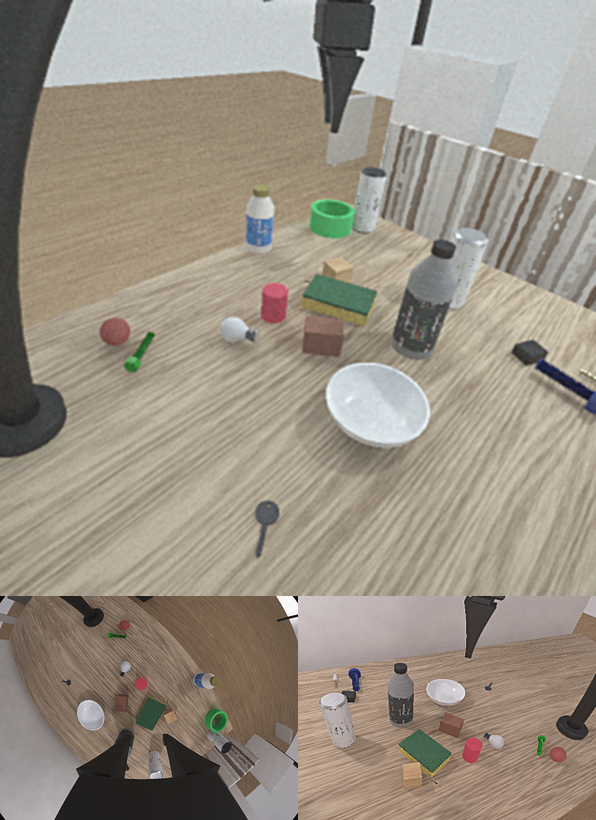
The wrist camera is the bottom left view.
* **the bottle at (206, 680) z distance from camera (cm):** 31
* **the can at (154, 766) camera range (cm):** 38
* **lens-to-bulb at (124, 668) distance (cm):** 36
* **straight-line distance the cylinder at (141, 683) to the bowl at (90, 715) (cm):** 25
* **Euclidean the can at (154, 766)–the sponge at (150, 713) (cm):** 20
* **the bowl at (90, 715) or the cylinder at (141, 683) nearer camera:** cylinder
